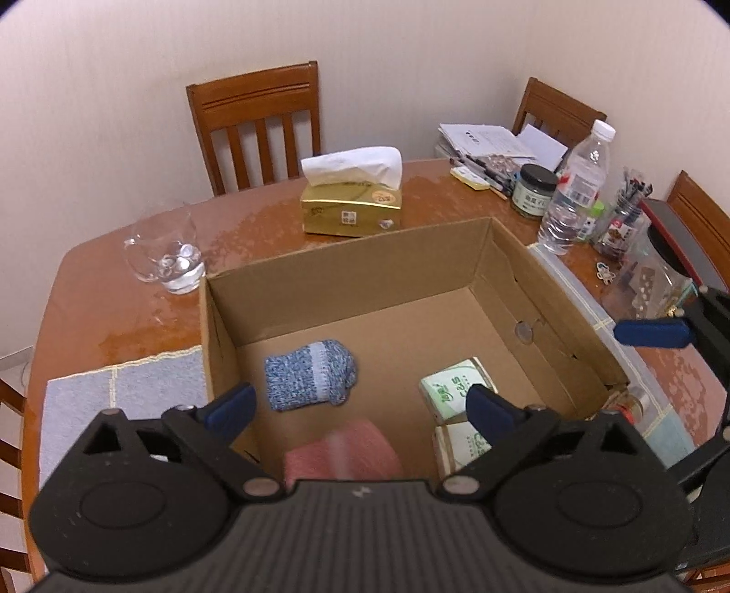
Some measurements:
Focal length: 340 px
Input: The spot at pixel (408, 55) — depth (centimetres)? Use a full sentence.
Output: The distance between the lens and the spot at pixel (408, 55) is 90.9 centimetres.
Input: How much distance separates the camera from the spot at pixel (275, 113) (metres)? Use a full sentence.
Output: From the lens, the spot at pixel (275, 113) is about 0.856 metres away.
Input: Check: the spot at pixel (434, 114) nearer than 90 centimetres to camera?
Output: no
